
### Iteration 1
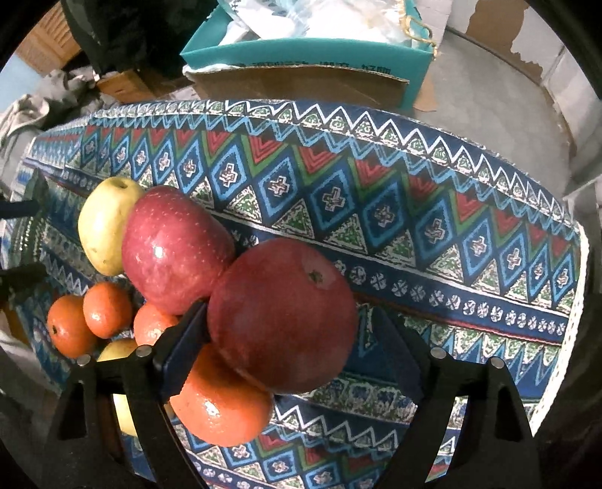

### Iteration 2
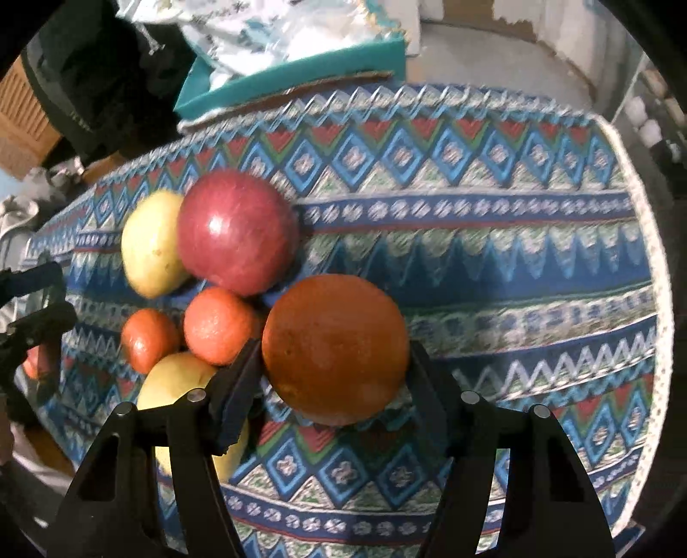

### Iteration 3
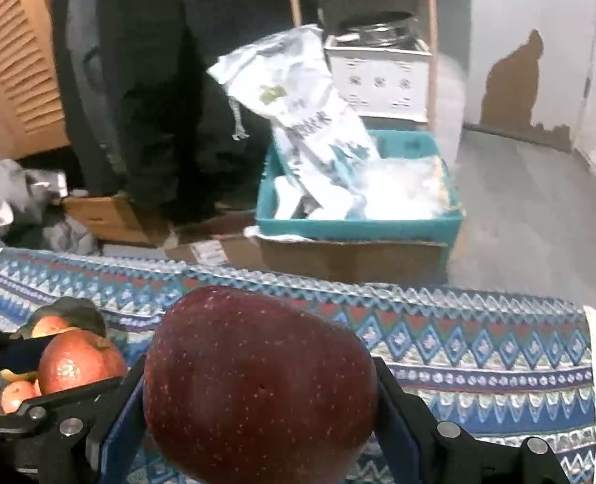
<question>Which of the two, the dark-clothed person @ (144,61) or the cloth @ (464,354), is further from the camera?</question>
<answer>the dark-clothed person</answer>
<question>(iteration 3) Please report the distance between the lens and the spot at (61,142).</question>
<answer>roughly 74.5 centimeters</answer>
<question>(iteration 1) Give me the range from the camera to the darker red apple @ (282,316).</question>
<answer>roughly 8.3 centimeters</answer>
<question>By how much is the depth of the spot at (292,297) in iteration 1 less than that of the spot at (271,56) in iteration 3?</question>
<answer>43.0 centimeters</answer>
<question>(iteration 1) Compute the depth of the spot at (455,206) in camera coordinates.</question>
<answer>roughly 12.3 centimeters</answer>
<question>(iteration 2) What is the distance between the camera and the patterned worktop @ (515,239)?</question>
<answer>roughly 14.0 centimeters</answer>
